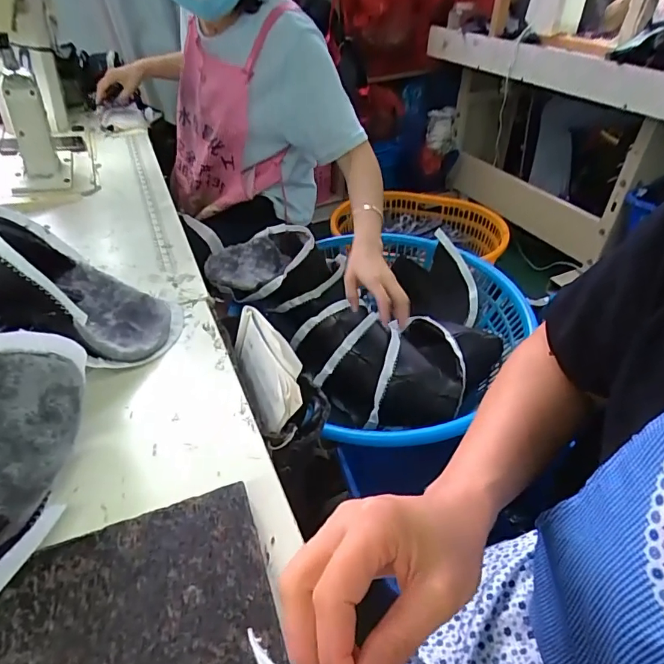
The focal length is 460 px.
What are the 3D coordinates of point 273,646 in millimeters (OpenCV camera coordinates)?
(-37, 196, 289)

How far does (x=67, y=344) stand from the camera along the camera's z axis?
38.4 cm

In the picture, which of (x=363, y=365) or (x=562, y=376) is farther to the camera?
(x=363, y=365)

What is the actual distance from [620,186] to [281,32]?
4.065 feet

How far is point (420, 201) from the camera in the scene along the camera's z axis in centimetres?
173.8

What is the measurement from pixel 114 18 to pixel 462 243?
1.43 m

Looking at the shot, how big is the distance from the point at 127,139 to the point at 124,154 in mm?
76

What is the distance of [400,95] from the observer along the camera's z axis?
5.629 feet

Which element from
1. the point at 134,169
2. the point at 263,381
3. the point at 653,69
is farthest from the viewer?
the point at 653,69

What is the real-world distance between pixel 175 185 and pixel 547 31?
1461mm

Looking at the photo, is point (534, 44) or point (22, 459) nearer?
point (22, 459)

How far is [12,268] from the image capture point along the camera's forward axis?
0.43 meters

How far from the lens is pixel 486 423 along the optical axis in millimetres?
355

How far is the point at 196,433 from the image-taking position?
1.434 feet

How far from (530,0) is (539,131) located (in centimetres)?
45.9

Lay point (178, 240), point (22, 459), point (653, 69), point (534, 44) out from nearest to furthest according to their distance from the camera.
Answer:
point (22, 459) → point (178, 240) → point (653, 69) → point (534, 44)

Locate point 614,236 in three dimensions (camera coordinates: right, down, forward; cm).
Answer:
(93.0, -31.5, 152.2)

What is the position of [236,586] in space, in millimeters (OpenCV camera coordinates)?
(-65, 174, 316)

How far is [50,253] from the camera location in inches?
21.52

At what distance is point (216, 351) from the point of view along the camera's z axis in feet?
1.71

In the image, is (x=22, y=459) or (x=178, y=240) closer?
(x=22, y=459)

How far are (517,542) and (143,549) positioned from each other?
0.33 m

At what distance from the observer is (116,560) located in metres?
0.33
